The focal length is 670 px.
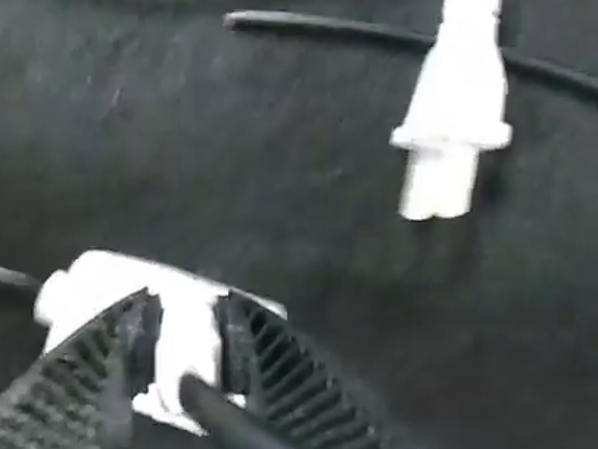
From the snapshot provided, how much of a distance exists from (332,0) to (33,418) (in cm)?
10.8

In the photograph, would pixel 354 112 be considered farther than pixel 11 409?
Yes

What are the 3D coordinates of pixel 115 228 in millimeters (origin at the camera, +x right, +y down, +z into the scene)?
(-44, 1, 159)

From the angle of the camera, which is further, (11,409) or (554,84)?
(554,84)

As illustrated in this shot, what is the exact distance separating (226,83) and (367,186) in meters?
0.041

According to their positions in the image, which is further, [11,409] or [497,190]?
[497,190]

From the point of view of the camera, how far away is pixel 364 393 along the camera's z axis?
4.07 inches

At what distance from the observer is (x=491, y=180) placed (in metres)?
0.148

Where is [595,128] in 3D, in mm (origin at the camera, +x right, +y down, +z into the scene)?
(61, -20, 146)

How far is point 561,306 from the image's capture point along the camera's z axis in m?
0.146

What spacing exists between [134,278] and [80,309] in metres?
0.014

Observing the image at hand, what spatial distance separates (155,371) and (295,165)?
0.060 metres

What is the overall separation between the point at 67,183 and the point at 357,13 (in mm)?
79

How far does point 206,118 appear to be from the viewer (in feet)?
0.512

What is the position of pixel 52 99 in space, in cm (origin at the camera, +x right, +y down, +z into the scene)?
(-6.1, -3.1, 16.1)

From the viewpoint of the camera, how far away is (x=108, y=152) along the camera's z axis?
159mm

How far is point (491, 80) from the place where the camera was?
133 mm

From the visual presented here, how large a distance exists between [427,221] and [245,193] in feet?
0.136

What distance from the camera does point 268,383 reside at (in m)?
0.108

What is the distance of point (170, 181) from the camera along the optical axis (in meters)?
0.157

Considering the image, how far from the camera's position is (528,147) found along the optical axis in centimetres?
14.7
